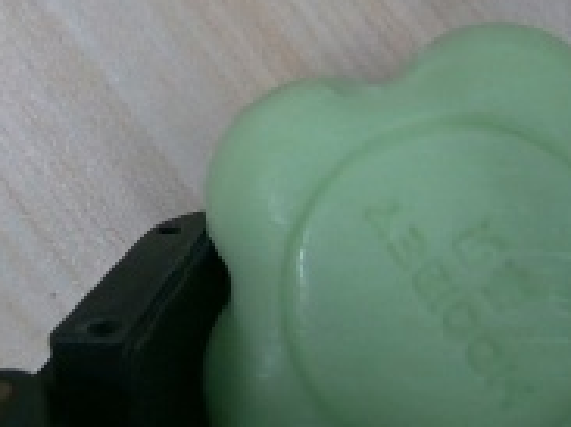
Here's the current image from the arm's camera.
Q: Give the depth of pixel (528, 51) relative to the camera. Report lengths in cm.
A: 7 centimeters
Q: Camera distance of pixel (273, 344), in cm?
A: 7 centimeters
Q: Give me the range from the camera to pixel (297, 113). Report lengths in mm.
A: 75 millimeters
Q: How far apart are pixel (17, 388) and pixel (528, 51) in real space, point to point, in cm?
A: 6 centimeters
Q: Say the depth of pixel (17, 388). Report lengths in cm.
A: 7 centimeters
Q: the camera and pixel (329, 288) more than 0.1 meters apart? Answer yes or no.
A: No
